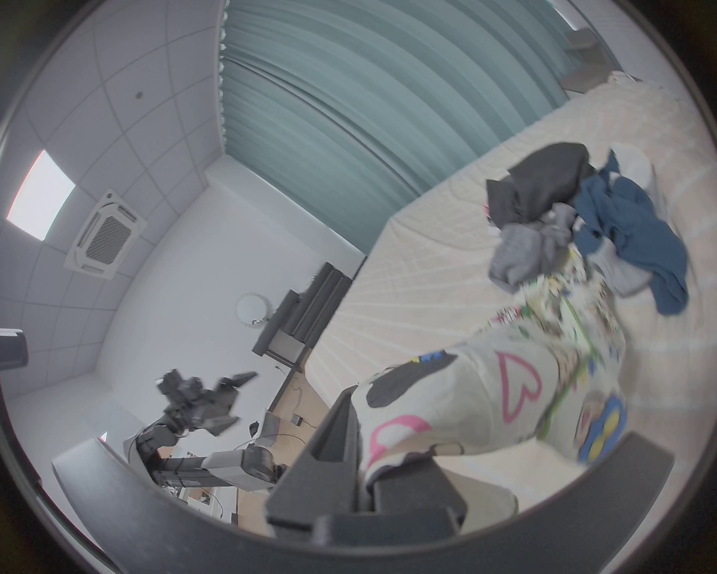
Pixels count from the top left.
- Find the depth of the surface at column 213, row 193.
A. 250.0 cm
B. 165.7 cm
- A
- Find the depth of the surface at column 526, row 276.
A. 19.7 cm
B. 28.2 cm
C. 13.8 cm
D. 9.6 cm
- B
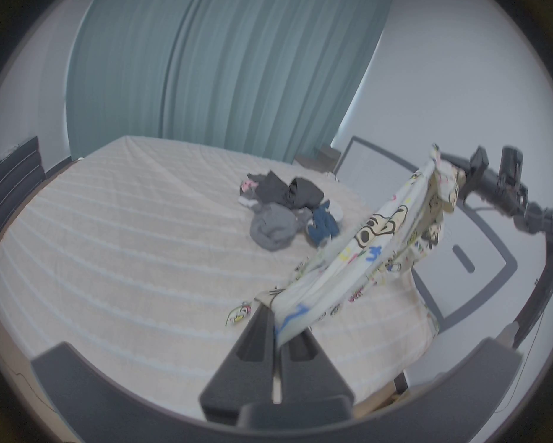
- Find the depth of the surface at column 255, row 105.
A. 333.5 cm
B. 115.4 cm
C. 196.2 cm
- B
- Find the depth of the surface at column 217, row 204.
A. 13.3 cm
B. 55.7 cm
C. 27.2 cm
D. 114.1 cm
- B
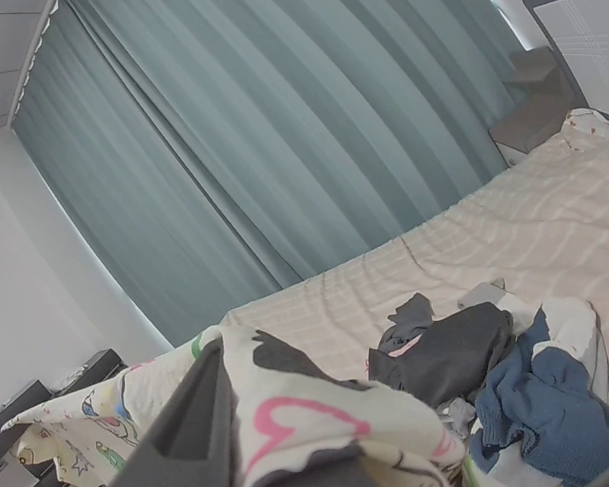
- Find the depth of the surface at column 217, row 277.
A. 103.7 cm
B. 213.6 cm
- B
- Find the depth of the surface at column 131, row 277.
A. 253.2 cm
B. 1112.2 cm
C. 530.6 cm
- A
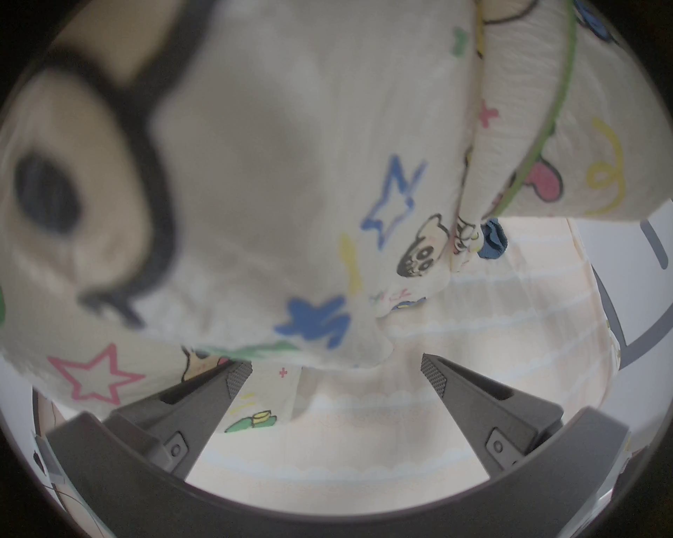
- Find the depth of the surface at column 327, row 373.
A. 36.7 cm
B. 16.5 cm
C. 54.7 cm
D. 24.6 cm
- B
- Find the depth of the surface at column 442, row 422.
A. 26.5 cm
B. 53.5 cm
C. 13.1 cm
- C
